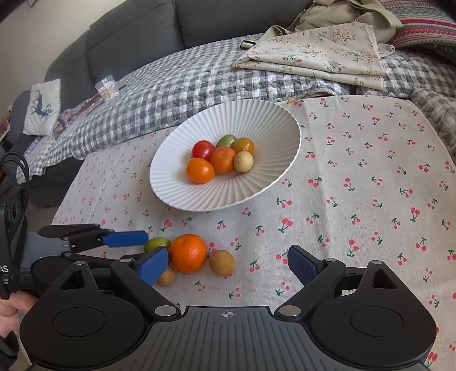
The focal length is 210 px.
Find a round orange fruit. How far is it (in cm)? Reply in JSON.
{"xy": [187, 251], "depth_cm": 21.3}
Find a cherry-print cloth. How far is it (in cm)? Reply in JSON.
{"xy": [368, 189], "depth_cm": 21.1}
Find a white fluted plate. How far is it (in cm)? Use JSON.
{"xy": [274, 131], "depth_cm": 28.0}
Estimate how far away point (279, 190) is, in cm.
25.5
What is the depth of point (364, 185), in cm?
21.6
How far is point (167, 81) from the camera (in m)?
0.457
